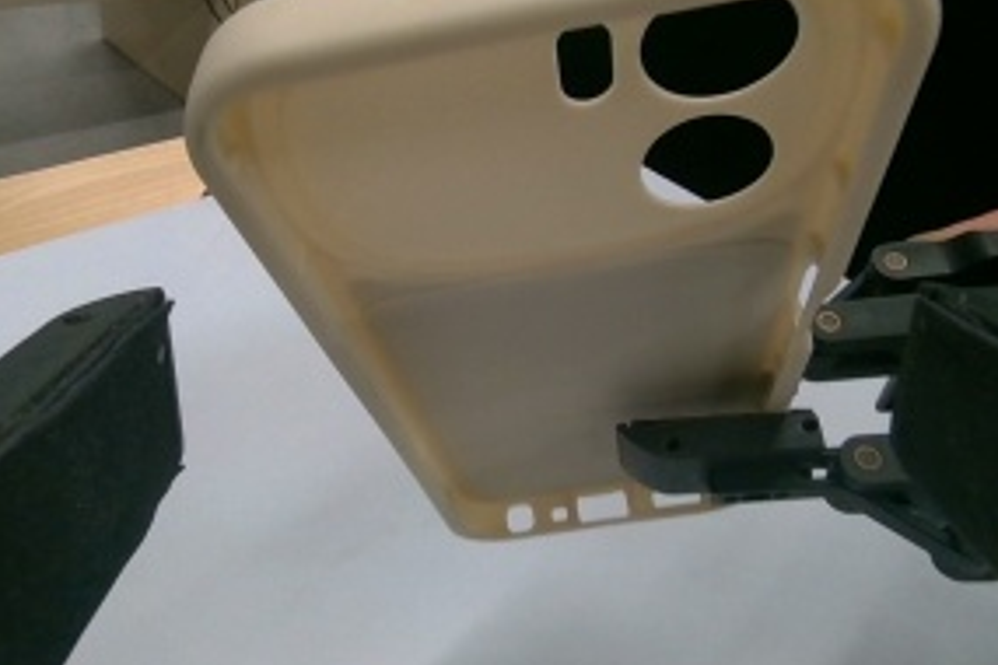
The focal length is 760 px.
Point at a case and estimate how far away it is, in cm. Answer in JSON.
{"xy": [446, 103], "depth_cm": 9.3}
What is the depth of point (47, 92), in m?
1.708
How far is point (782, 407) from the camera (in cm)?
16.5
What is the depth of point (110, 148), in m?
1.583
